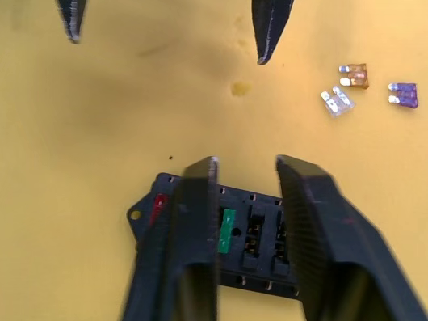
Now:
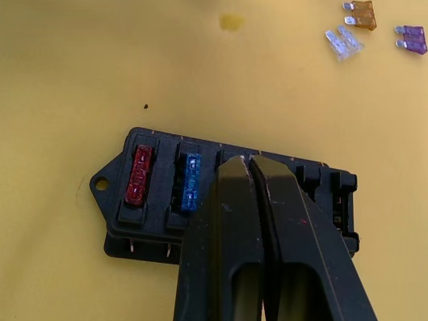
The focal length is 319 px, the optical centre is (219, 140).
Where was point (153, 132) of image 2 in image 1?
[171, 179]
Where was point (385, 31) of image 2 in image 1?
[379, 89]
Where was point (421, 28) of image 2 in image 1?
[415, 85]
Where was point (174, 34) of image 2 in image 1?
[194, 100]
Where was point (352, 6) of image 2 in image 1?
[347, 69]
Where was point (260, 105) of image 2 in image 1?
[260, 156]
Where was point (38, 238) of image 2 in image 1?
[91, 251]
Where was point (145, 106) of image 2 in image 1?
[170, 157]
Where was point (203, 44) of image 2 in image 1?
[216, 108]
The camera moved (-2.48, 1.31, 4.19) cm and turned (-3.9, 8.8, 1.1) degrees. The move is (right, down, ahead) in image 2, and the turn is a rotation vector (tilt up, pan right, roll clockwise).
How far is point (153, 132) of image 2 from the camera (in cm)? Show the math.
In image 1: (171, 179)
Lens distortion: small
Corrected for the turn = (171, 179) rotated by (3.9, -8.8, -1.1) degrees = (120, 159)
Parallax in x = 120 − 153 = -33 px
Pixels from centre = 120 − 219 = -99 px
Depth = (focal length × move right − pixels from centre × move ahead) / parallax = (319 × (-2.48) − (-99) × 4.19) / (-33) = (-791.12 − (-414.81)) / (-33) = -376.31 / (-33) = 11.4 cm
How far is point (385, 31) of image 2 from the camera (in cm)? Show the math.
In image 1: (379, 89)
Lens distortion: small
Corrected for the turn = (379, 89) rotated by (3.9, -8.8, -1.1) degrees = (322, 68)
Parallax in x = 322 − 385 = -63 px
Pixels from centre = 322 − 219 = 103 px
Depth = (focal length × move right − pixels from centre × move ahead) / parallax = (319 × (-2.48) − 103 × 4.19) / (-63) = (-791.12 − 431.57) / (-63) = -1222.69 / (-63) = 19.4 cm
